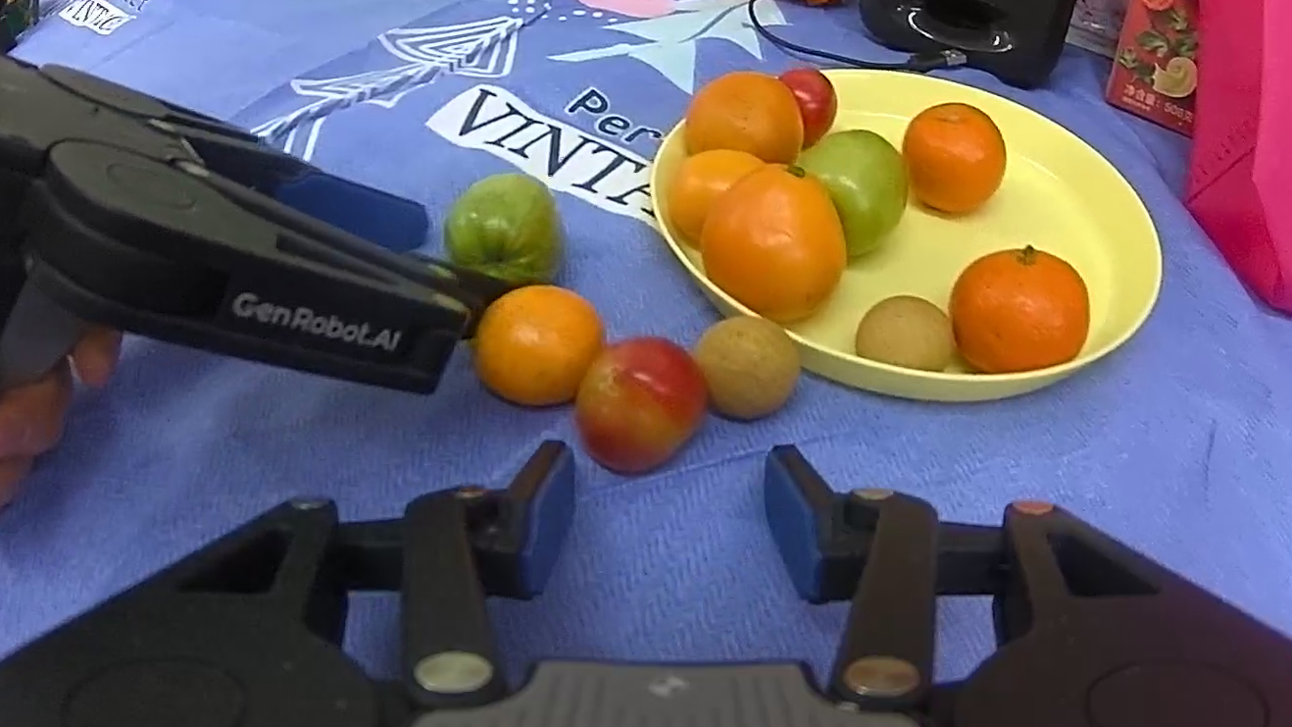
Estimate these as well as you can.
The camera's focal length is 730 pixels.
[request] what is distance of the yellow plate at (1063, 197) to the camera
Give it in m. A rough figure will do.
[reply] Its depth is about 0.26 m.
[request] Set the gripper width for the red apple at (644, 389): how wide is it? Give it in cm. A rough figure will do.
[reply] Best guess: 3 cm.
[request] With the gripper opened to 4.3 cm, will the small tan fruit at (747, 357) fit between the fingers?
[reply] yes
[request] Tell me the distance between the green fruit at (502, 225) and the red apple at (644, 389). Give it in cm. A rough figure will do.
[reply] The distance is about 7 cm.
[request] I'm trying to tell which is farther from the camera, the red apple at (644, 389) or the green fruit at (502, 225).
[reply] The green fruit is farther.
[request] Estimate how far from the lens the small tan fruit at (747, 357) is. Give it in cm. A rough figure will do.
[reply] Roughly 18 cm from the viewpoint.
